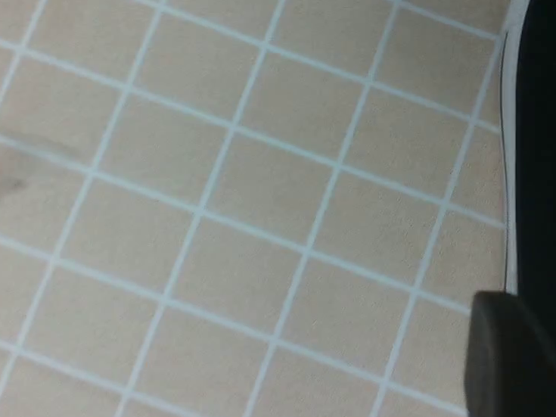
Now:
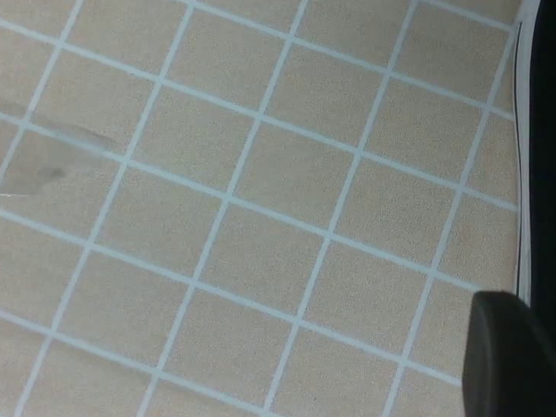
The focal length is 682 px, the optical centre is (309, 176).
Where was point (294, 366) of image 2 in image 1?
[269, 388]
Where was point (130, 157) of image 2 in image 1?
[96, 168]
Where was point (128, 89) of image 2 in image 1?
[96, 97]
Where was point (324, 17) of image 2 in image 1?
[302, 22]
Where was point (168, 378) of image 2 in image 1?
[138, 398]
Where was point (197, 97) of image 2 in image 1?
[169, 106]
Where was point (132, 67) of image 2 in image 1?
[99, 74]
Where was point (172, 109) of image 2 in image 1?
[142, 118]
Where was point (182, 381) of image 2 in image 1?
[152, 404]
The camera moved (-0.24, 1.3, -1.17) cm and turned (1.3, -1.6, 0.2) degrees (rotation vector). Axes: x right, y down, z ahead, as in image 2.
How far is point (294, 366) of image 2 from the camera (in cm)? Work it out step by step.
Same point in image 1: (269, 388)
Lens distortion: small
Corrected for the turn = (269, 388) rotated by (-1.3, 1.6, -0.2) degrees = (289, 405)
Disparity in y = 405 - 366 = 39 px
Pixels from centre = 405 - 176 = 229 px
Depth = (focal length * move down - pixels from centre * move ahead) / disparity = (682 * 1.3 - 229 * (-1.17)) / 39 = (886.6 - (-267.93)) / 39 = 1154.53 / 39 = 29.6 cm
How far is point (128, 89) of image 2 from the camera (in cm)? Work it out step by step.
Same point in image 1: (96, 97)
Lens distortion: small
Corrected for the turn = (96, 97) rotated by (-1.3, 1.6, -0.2) degrees = (117, 114)
Disparity in y = 114 - 89 = 25 px
Pixels from centre = 114 - 176 = -62 px
Depth = (focal length * move down - pixels from centre * move ahead) / disparity = (682 * 1.3 - (-62) * (-1.17)) / 25 = (886.6 - 72.54) / 25 = 814.06 / 25 = 32.6 cm
